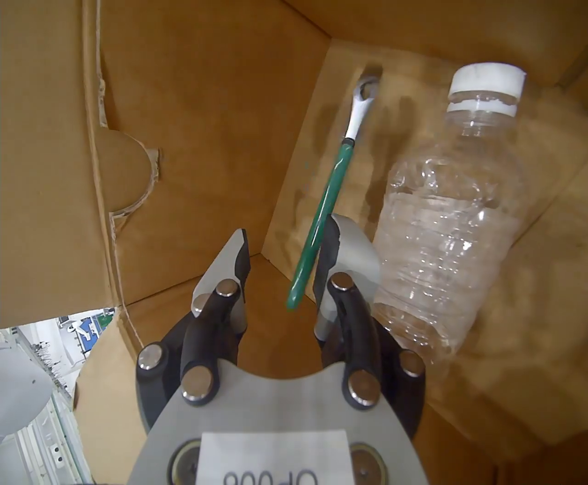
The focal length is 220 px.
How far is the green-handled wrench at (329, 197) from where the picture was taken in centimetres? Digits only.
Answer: 14
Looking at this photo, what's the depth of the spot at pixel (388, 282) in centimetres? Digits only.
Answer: 14
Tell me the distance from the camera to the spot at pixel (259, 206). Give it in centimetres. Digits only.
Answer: 22
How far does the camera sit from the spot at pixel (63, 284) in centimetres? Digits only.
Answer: 14
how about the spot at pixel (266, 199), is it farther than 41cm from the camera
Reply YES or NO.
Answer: NO
